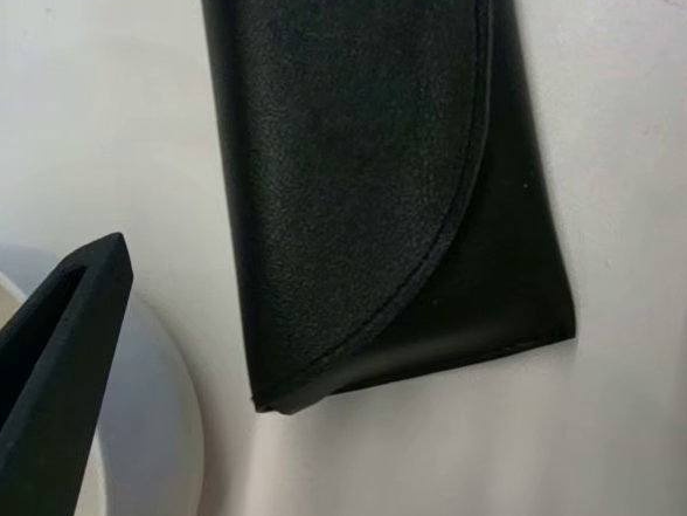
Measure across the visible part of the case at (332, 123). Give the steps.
Physical size ≈ 6.7 cm
Edges: (220, 138), (529, 98)
Size in pixels = √((529 - 220)² + (138 - 98)²) = 312 px
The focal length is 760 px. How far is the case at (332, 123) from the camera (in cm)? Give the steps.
Depth = focal length × physical size / size in pixels = 760 × 6.7 / 312 = 16.3 cm
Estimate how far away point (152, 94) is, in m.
0.213
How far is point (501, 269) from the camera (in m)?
0.159
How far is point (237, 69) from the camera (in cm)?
16.0
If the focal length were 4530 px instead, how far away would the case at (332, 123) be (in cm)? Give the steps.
Depth = focal length × physical size / size in pixels = 4530 × 6.7 / 312 = 97.3 cm
